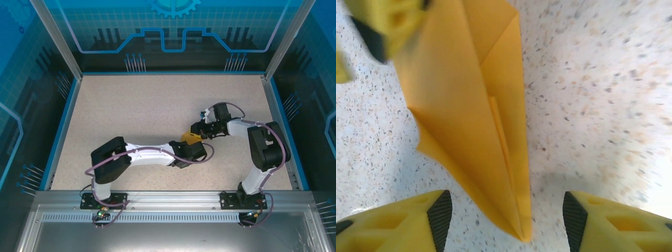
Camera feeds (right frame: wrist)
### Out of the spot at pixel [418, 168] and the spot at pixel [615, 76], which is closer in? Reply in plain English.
I'd say the spot at pixel [615, 76].

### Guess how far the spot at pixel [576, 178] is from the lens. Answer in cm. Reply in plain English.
It's 11.4 cm away.

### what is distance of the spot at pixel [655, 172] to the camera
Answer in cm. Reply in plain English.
Approximately 9.8 cm.

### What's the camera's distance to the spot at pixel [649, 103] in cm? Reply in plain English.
About 9.5 cm.

